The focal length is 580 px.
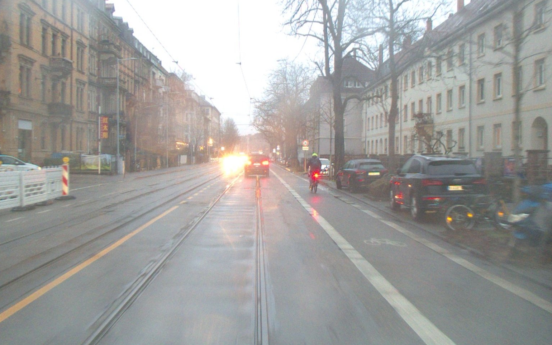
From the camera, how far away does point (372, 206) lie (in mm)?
19517

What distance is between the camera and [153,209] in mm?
16885

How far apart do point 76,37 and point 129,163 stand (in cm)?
1324

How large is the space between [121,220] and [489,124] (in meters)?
29.8

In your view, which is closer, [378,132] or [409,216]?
[409,216]

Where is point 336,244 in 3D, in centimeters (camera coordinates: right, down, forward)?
(112, 126, 1074)

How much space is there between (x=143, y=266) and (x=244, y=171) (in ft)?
111

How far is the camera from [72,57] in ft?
172

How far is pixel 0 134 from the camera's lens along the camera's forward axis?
39072 mm

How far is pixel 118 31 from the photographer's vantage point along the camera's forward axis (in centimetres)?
6824

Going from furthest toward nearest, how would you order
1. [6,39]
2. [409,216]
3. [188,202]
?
[6,39]
[188,202]
[409,216]

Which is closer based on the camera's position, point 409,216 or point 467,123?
point 409,216

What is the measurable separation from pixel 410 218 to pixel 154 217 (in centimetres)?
687

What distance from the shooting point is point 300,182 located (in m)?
56.1

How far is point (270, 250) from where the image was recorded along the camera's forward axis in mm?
9857

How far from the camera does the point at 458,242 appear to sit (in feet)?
42.6

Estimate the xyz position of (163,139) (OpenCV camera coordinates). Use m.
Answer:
(-13.61, -3.84, 70.10)

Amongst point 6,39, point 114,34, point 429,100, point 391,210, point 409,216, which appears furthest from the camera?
point 114,34

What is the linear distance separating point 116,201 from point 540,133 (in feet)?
75.5

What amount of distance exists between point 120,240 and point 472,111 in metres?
34.6

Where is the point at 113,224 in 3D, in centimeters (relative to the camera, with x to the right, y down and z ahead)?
(-365, 111, 1302)

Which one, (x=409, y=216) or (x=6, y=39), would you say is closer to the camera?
(x=409, y=216)

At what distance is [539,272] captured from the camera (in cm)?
881
